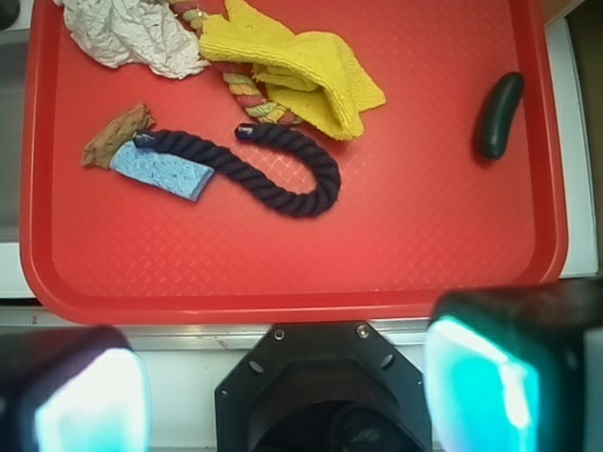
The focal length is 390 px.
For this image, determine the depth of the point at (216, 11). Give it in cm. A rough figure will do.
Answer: 30 cm.
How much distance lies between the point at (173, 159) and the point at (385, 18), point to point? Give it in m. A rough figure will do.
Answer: 0.21 m.
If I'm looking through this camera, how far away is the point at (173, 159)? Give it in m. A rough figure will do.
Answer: 0.28 m.
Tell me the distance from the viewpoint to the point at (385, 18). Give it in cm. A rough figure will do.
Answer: 31 cm.
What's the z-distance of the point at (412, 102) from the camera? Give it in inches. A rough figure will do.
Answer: 12 in.
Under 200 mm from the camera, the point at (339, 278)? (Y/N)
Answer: N.
